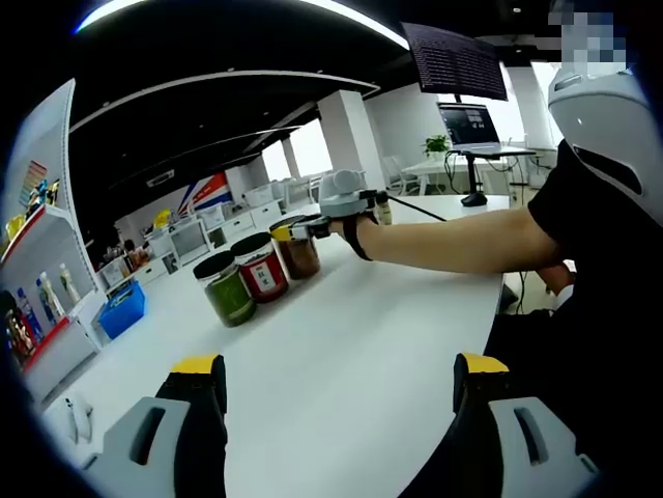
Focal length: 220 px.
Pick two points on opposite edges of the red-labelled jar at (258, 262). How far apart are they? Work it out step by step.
Physical size ≈ 13.1 cm
Endpoints: (248, 238), (275, 299)
Apparent size = √((275 - 248)² + (299 - 238)²) = 67 px
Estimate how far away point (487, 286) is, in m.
0.276
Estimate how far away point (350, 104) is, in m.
3.808
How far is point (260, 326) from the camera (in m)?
0.347
